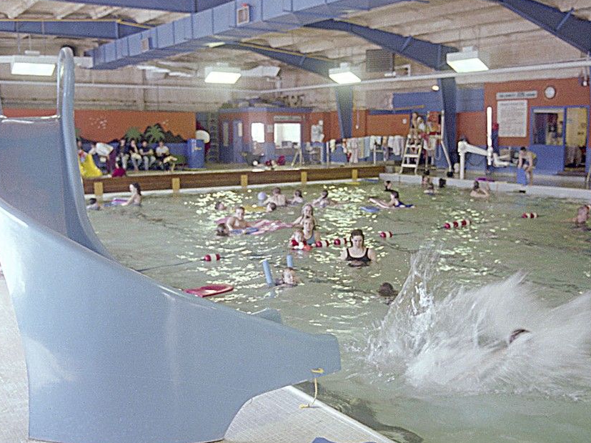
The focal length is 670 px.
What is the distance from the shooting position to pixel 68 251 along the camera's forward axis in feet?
11.4

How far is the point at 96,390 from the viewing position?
361 cm

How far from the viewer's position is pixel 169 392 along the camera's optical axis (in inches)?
141

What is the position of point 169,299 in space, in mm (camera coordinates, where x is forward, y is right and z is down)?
(3440, -644, 401)

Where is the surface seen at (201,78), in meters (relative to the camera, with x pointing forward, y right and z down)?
(25.94, -3.64, -5.54)

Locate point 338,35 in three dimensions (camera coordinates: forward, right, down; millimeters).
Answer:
(20431, 1312, -5688)

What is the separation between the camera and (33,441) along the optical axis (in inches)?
147

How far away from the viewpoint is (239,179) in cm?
2071

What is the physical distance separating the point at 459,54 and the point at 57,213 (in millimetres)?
13266

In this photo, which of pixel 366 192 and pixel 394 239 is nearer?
pixel 394 239

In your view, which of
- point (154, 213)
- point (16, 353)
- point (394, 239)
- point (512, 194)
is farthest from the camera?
point (512, 194)

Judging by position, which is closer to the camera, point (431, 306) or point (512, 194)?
point (431, 306)

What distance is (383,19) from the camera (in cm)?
1760

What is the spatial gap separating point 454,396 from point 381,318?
2151 mm

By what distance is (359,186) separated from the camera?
20.8m

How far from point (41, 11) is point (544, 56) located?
14.2 metres

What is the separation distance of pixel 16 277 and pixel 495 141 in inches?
830

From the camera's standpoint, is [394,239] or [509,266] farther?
[394,239]

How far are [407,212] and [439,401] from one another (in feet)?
33.5

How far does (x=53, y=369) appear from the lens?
3.69 m

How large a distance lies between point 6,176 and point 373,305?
410 cm

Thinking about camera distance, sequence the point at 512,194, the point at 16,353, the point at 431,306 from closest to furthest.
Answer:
the point at 16,353
the point at 431,306
the point at 512,194

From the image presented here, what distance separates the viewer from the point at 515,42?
20.4 metres
